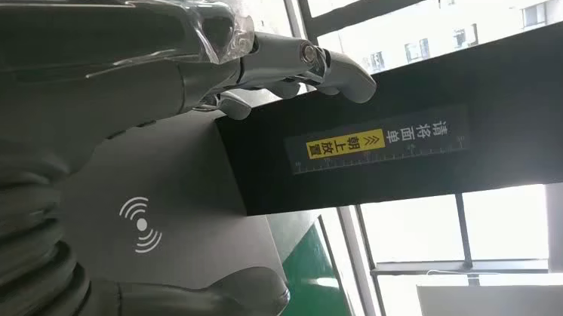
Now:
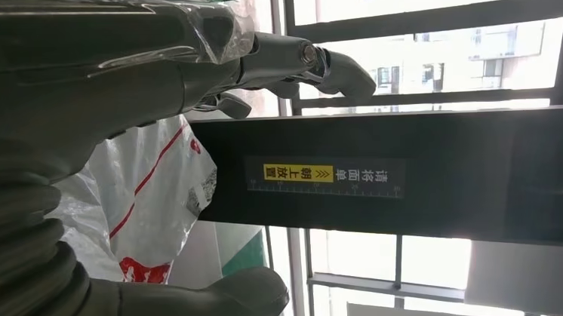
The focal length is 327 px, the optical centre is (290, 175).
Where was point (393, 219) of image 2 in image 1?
[462, 174]
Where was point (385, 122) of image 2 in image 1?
[432, 67]
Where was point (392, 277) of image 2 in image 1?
[461, 256]
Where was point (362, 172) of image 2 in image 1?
[417, 128]
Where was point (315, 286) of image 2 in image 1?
[380, 277]
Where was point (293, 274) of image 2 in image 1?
[354, 267]
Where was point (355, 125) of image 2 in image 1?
[398, 79]
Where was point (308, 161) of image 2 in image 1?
[353, 129]
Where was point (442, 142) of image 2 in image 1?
[505, 73]
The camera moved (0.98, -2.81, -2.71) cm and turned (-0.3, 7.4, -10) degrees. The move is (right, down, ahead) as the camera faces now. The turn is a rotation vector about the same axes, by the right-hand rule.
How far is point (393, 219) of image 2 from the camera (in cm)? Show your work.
Same point in image 1: (462, 174)
Lens distortion: small
With the camera's turn undone = (462, 174) rotated by (0.3, -7.4, 10) degrees = (409, 197)
Shift in y = 197 - 219 = -22 px
Pixels from centre = 197 - 175 = 22 px
Depth = (focal length × move down - pixels from centre × move ahead) / shift = (327 × (-2.81) - 22 × (-2.71)) / (-22) = (-918.87 - (-59.62)) / (-22) = -859.25 / (-22) = 39.1 cm
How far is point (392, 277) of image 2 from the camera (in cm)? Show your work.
Same point in image 1: (461, 256)
Lens distortion: small
With the camera's turn undone = (461, 256) rotated by (0.3, -7.4, 10) degrees = (395, 273)
Shift in y = 273 - 277 = -4 px, too small to triangulate
Depth by eye ≈ 182.8 cm
